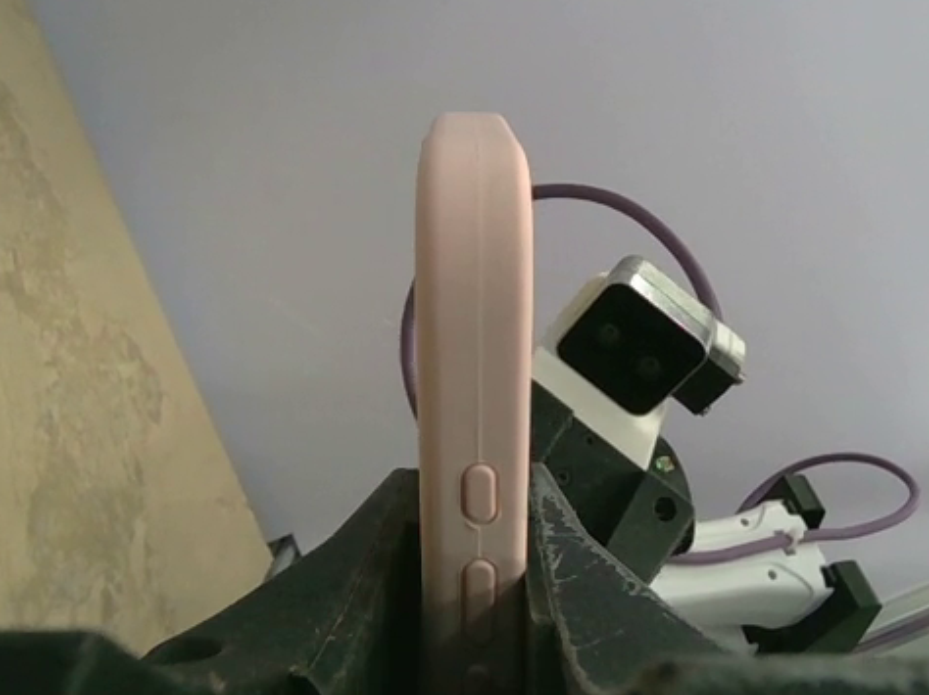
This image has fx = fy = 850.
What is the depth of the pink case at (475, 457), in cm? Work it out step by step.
True span: about 1.2 cm
Edges: (420, 457), (528, 457)
Apparent span = 528 - 420 = 108 px
Distance = focal length * true span / apparent span = 850 * 1.2 / 108 = 9.4 cm
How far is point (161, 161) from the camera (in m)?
0.73
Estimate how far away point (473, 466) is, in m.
0.10
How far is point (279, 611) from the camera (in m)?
0.08
